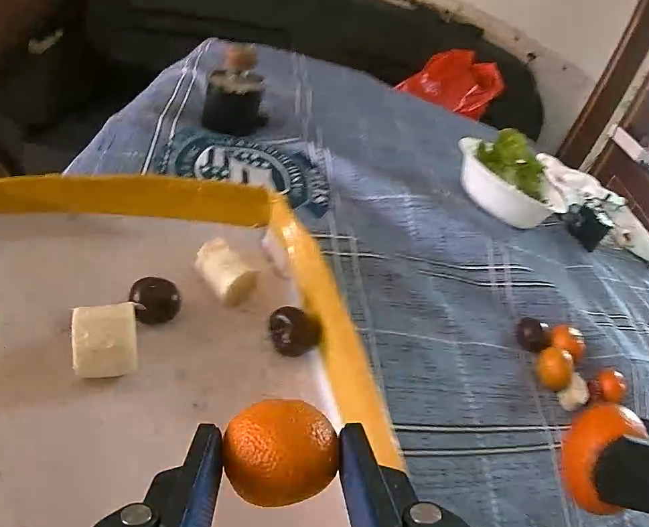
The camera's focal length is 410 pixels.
Prompt: Camera-wise, the spot at pixel (443, 235) or the yellow tray located at (94, 188), which is closer? Reply in plain English.
Response: The yellow tray located at (94, 188), it seems.

Prompt: How far into the scene is the spot at pixel (483, 258), counting from the camera (inches)? Reply in plain English.
Response: Roughly 14.4 inches.

Prompt: What's the camera's distance to the spot at pixel (582, 292) (inches)? Reply in plain English.
Response: 17.1 inches or so.

Prompt: Report the depth value at the spot at pixel (140, 418). Measure in inches. Reply in plain English.
Response: Close to 6.8 inches.

Prompt: Need to know the nearer one: the spot at pixel (441, 170) or the spot at pixel (216, 141). Reply in plain English.
Response: I'd say the spot at pixel (216, 141).

Prompt: Depth reading at the spot at pixel (522, 273) (inches)? Reply in plain English.
Response: It's about 14.0 inches away.

